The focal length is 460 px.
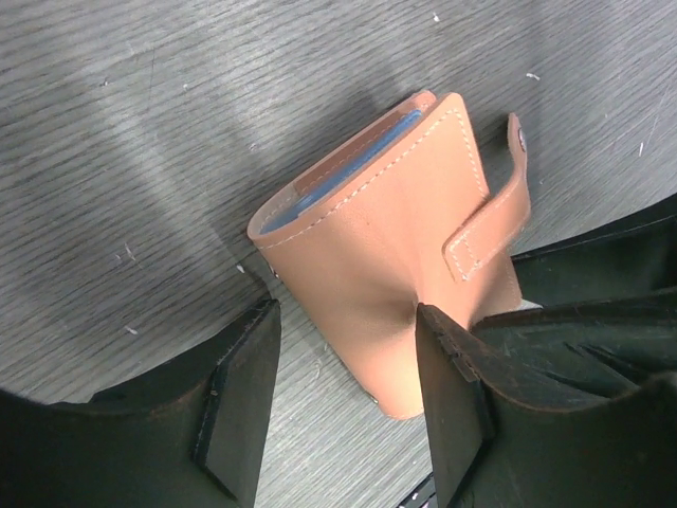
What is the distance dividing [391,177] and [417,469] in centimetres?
17.8

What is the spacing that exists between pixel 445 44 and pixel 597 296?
4.66 inches

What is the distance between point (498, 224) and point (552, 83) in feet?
0.273

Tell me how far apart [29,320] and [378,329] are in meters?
0.095

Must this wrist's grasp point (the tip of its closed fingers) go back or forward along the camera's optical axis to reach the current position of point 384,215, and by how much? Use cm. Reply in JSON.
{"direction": "back", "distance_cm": 2.1}

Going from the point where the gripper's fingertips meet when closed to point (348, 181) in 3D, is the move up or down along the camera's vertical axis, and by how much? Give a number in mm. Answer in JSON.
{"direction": "up", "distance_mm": 38}

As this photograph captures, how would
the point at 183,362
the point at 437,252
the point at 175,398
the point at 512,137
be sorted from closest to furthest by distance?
1. the point at 175,398
2. the point at 183,362
3. the point at 437,252
4. the point at 512,137

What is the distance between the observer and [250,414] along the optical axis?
0.356 ft

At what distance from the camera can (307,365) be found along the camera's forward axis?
6.69 inches

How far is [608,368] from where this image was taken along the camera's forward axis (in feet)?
0.484

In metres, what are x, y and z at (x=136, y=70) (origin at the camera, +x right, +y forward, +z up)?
(-0.047, 0.109, 0.043)

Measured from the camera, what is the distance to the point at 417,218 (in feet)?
0.448

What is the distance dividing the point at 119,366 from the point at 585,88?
226 mm

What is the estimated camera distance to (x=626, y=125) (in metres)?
0.244

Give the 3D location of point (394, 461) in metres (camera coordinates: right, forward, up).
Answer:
(0.028, 0.224, -0.103)

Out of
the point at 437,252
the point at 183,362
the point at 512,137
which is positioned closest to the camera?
the point at 183,362

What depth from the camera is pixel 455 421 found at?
9.1cm

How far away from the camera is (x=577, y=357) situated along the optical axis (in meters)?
0.151

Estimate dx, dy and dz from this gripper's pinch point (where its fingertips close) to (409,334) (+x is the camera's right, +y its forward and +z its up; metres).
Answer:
(0.023, 0.006, -0.009)

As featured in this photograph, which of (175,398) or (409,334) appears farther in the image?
(409,334)

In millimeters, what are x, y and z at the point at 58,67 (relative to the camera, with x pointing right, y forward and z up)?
(-61, 100, 41)

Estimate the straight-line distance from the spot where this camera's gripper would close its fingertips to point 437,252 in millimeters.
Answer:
36

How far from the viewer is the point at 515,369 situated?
3.45 inches

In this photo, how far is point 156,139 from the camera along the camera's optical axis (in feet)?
0.380

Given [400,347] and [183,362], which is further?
[400,347]

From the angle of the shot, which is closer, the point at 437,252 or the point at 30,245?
the point at 30,245

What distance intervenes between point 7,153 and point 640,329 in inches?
6.70
